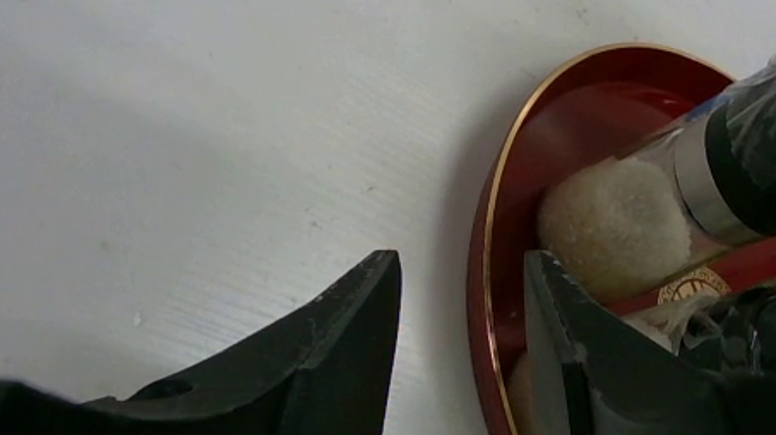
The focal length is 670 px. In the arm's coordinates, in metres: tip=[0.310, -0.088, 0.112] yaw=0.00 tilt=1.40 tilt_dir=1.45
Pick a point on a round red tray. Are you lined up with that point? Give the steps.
Round red tray: at (608, 96)
Going straight down, the gripper lands at: (296, 354)
Gap right in the image ≈ 0.151 m
Gap up in the image ≈ 0.157 m
Image right, in the arm's axes = (cos(yaw), sin(yaw)) = (cos(0.00), sin(0.00)) = (1.000, 0.000)
Image up, in the arm's axes = (-sin(yaw), cos(yaw)) = (0.000, 1.000)
Move = gap right · image right + gap up · image up = 0.151 · (1.000, 0.000) + 0.157 · (0.000, 1.000) = (0.151, 0.157) m
Goal = tip + move = (0.310, -0.088) + (0.151, 0.157) = (0.461, 0.069) m
Distance to move = √(0.151² + 0.157²) = 0.218 m
Lined up (within 0.02 m)? 0.218 ≥ 0.02, so no
